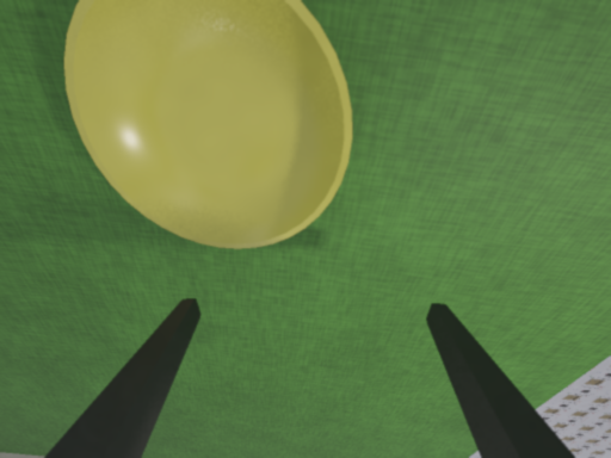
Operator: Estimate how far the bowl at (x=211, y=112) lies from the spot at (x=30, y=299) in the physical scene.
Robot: 0.227 metres
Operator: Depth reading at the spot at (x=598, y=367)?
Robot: 1.731 metres
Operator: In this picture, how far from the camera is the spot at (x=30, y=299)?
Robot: 0.207 metres
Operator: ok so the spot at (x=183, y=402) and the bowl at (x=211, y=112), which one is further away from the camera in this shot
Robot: The spot at (x=183, y=402)
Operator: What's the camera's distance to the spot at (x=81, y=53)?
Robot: 0.092 metres
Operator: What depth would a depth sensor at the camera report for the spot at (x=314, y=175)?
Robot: 0.124 metres
